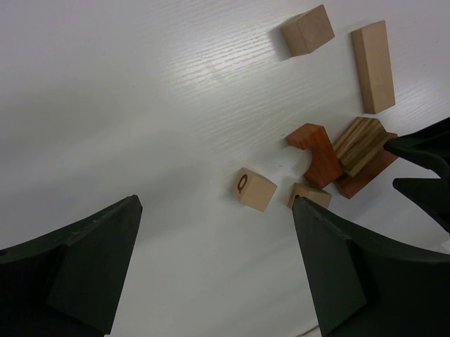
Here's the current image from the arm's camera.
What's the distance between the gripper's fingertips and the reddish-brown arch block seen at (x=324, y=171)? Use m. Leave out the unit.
0.173

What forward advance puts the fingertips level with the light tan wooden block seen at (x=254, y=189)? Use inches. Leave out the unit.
2.8

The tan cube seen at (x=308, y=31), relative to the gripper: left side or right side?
right

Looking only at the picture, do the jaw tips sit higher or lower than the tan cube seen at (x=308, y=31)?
lower

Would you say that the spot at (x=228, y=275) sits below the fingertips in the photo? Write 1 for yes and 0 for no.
1

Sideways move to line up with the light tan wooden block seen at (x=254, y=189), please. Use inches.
right: 1.3

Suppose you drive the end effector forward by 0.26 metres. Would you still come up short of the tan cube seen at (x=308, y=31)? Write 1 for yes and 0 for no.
0

